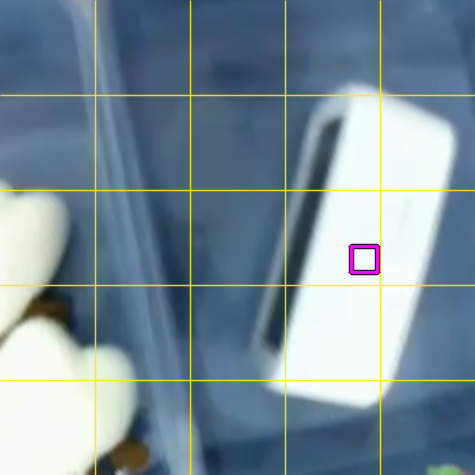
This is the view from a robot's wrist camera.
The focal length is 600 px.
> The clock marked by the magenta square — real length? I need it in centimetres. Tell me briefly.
About 13.5 cm.
